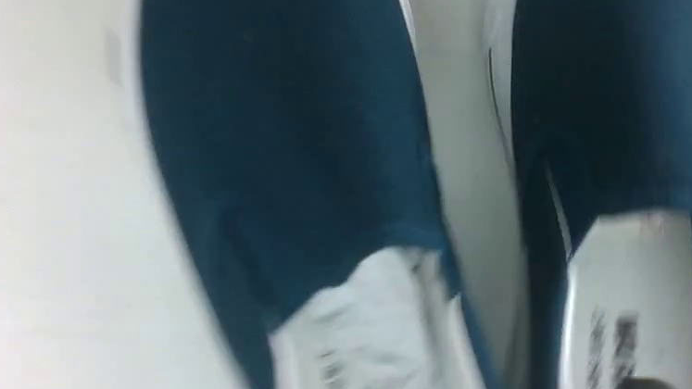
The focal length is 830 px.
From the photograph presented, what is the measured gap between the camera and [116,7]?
0.981 ft

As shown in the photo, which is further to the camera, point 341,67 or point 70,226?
point 70,226

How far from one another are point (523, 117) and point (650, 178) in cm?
5.1

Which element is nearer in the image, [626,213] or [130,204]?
[626,213]

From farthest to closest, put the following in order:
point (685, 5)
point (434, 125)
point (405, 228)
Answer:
point (434, 125) > point (685, 5) > point (405, 228)

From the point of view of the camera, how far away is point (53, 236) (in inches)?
11.39

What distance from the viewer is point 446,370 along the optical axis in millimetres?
255

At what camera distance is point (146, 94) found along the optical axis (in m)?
0.263

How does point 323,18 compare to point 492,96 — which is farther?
point 492,96

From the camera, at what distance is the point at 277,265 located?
0.768 ft

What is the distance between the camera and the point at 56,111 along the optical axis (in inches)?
11.56

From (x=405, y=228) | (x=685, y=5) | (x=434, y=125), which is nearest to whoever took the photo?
(x=405, y=228)

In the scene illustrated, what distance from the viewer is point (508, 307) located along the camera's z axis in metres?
0.303

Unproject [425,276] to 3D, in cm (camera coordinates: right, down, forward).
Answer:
(2.4, 2.5, 25.4)

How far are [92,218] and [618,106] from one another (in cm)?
17.6

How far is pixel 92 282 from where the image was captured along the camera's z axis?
0.289 metres

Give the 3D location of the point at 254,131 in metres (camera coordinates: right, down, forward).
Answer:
(-0.025, -0.017, 0.241)

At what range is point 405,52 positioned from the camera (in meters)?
0.254

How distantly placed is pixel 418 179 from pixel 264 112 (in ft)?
0.157

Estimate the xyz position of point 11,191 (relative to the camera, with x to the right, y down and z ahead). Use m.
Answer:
(-0.108, -0.001, 0.289)

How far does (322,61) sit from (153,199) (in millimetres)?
90

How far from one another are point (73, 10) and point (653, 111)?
0.634ft
